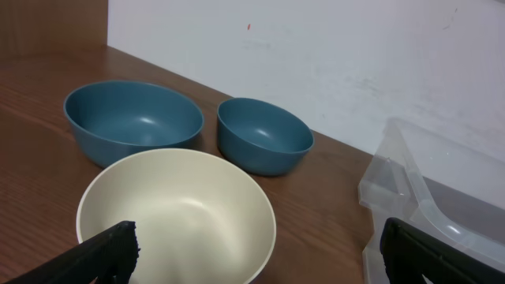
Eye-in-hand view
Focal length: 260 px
Operator: Which way is the dark blue bowl at pixel (132, 117), left or right of the gripper jaws?
Robot: left
Operator: Looking down the gripper's axis, how far ahead of the tips is the dark blue bowl at pixel (132, 117)? Round it.
Robot: 0.31 m
